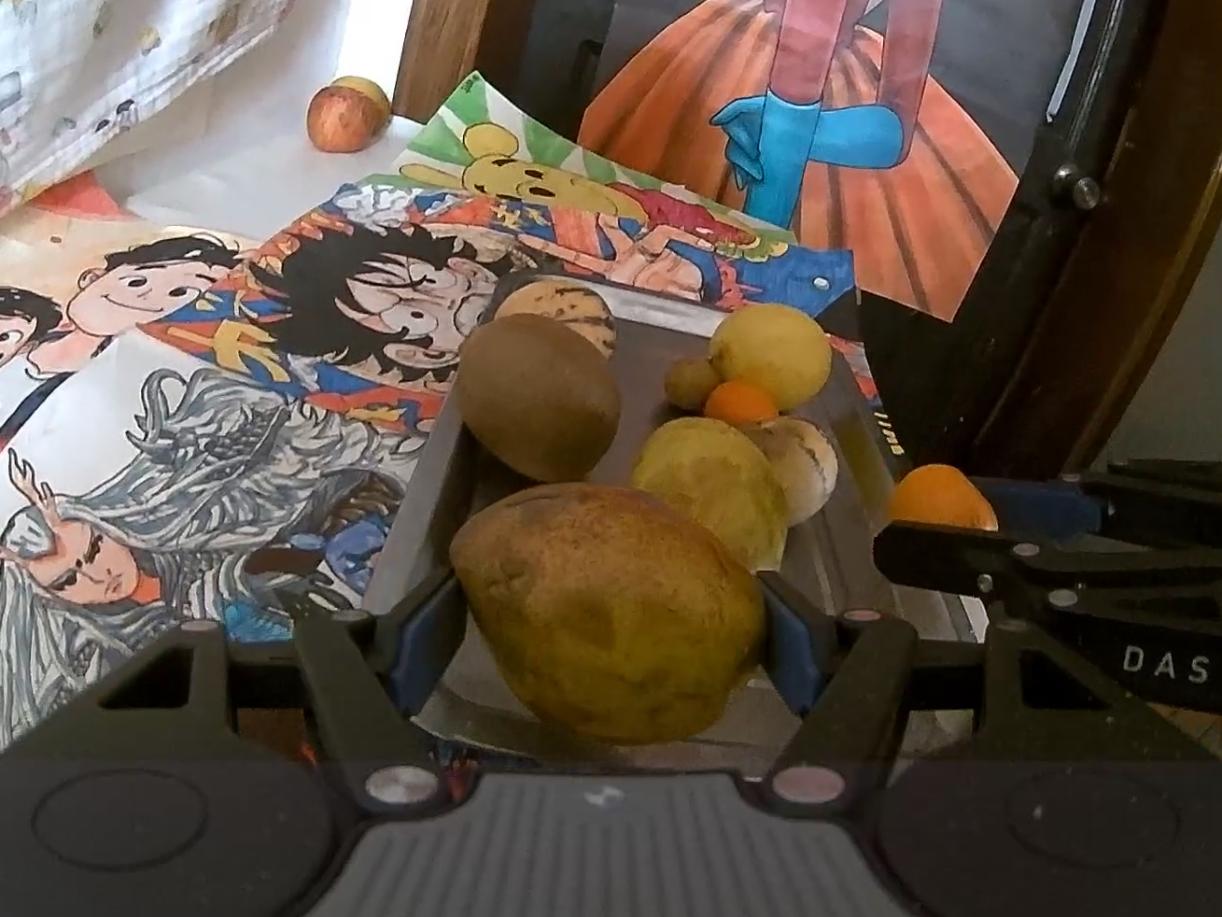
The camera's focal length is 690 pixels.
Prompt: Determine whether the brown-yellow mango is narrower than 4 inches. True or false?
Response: true

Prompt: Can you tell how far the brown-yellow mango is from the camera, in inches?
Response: 4.5 inches

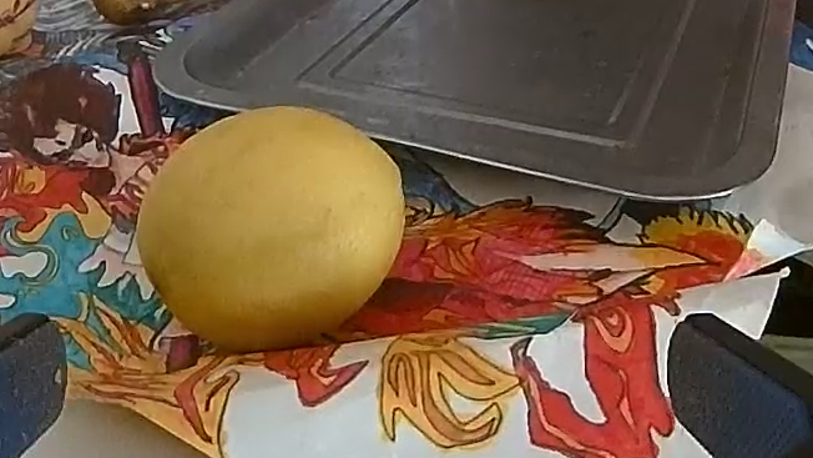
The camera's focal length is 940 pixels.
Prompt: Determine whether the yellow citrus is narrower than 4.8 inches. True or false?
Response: true

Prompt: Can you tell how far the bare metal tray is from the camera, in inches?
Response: 12.4 inches

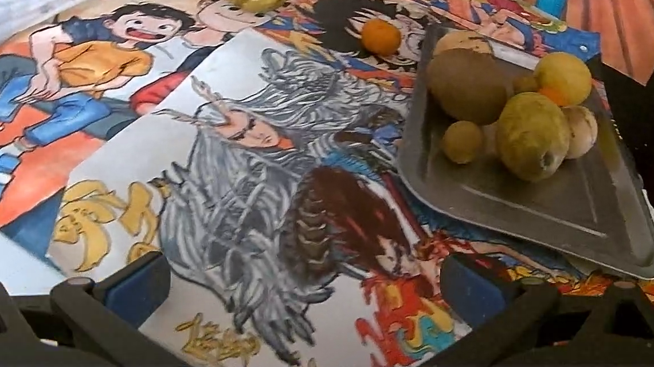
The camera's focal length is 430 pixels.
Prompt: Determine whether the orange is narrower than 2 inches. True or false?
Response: true

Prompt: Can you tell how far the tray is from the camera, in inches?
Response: 9.7 inches

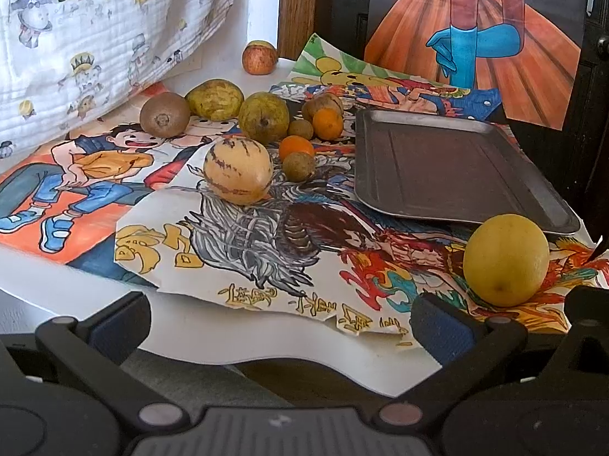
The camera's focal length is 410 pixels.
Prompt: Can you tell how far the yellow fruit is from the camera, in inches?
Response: 8.1 inches

